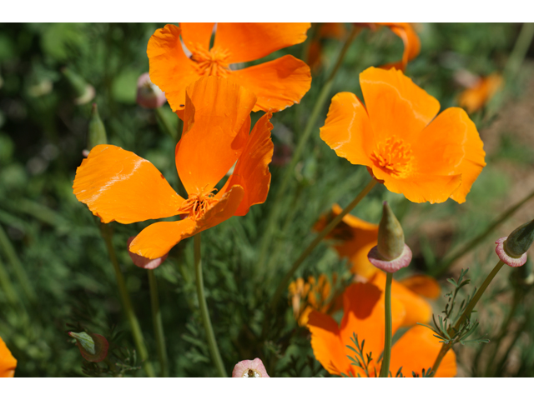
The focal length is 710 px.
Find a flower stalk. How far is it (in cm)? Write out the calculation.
Location: (205, 311)
Edges: (193, 237), (220, 376)
Apparent span = √((220 − 193)² + (376 − 237)²) = 142 px
Actual span ≈ 4.3 cm
Distance = focal length × actual span ÷ apparent span = 710 × 4.3 ÷ 142 = 21.5 cm
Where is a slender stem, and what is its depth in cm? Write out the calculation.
Location: (299, 152)
Edges: (259, 269), (354, 26)
Apparent span = √((354 − 259)² + (269 − 26)²) = 261 px
Actual span ≈ 10.0 cm
Distance = focal length × actual span ÷ apparent span = 710 × 10.0 ÷ 261 = 27.2 cm
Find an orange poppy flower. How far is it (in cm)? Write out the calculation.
Location: (194, 168)
Edges: (101, 218), (269, 123)
Apparent span = √((269 − 101)² + (218 − 123)²) = 193 px
Actual span ≈ 5.6 cm
Distance = focal length × actual span ÷ apparent span = 710 × 5.6 ÷ 193 = 20.6 cm
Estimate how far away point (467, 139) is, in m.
0.221
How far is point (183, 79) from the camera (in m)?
0.224
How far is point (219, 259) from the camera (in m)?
0.283
